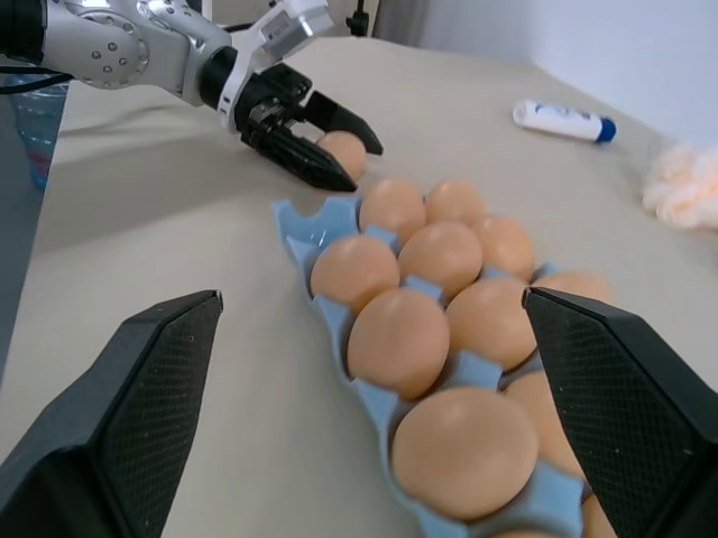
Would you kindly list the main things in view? Eggs, blue tray, robot arm, grippers, white tube-shaped item, table.
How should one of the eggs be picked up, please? Please grip it gently and evenly around its sides so the shell does not crack.
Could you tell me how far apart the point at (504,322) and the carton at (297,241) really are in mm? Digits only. 121
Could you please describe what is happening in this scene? A robot arm with a black gripper is holding an egg just beyond a light blue tray filled with brown eggs on a pale tabletop. The dark jaws of another gripper frame the view from the left and right. A white tube-shaped item with a blue cap lies farther back on the table.
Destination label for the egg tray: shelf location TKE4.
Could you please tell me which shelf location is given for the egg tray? The egg tray should go to shelf location TKE4.
